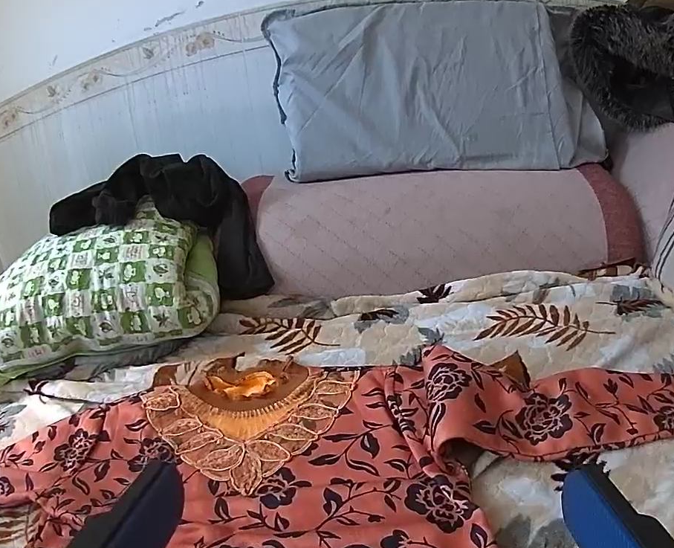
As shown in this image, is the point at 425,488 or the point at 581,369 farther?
the point at 581,369

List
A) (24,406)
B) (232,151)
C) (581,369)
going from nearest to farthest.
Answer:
(581,369) < (24,406) < (232,151)

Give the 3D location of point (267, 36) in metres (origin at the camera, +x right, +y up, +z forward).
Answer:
(-0.154, 0.507, 0.873)

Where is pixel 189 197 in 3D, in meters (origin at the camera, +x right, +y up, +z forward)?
(-0.266, 0.142, 0.793)

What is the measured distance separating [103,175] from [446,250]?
857 millimetres

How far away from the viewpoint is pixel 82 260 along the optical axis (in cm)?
67.2

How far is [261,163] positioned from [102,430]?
67.7 centimetres

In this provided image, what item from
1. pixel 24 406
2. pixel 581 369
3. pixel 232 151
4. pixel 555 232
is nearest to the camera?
pixel 581 369

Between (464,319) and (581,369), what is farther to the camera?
(464,319)

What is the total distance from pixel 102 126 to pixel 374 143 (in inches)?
26.97

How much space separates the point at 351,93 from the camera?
32.67 inches

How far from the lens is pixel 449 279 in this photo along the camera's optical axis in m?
0.761

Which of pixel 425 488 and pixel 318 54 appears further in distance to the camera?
pixel 318 54

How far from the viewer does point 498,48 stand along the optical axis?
0.796 metres

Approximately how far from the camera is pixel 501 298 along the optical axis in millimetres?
715

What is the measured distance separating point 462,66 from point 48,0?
41.63 inches

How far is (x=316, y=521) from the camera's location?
1.190ft

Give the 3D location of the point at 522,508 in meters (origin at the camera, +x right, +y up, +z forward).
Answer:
(0.170, -0.213, 0.355)

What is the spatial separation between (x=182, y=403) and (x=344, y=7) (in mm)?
788

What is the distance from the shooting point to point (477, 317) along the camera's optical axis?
675 mm

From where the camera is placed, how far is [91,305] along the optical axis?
64.1 centimetres

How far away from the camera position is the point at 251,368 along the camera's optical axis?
62.4 centimetres

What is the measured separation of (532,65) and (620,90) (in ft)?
0.683
